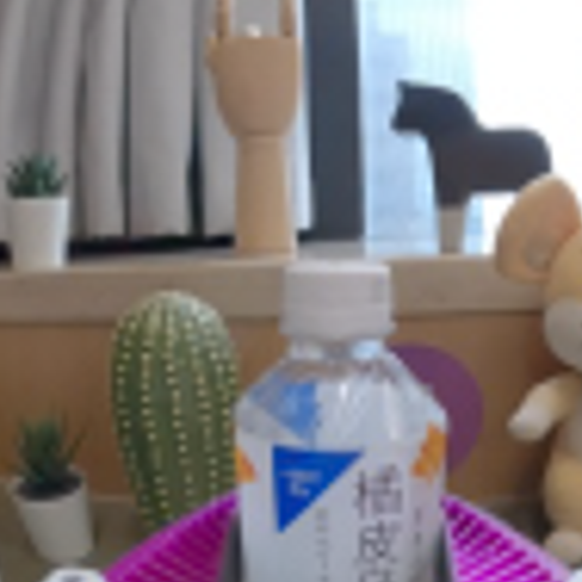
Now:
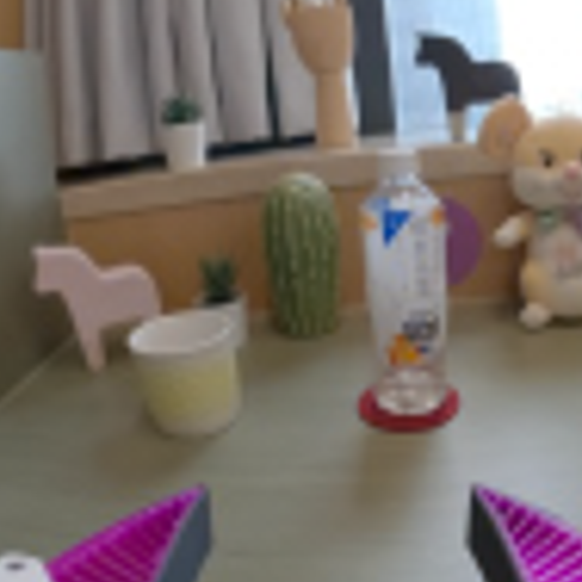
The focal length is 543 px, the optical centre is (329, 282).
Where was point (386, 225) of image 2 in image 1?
[282, 486]
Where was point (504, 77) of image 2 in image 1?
[529, 151]
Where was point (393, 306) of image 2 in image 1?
out of view
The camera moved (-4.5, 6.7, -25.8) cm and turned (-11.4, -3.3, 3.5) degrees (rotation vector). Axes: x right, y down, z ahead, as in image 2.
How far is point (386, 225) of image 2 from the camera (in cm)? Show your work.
In image 1: (282, 486)
Lens distortion: too large to triangulate
Depth ≈ 39.3 cm
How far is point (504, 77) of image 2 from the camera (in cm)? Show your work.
In image 1: (529, 151)
Lens distortion: too large to triangulate
Depth ≈ 64.7 cm
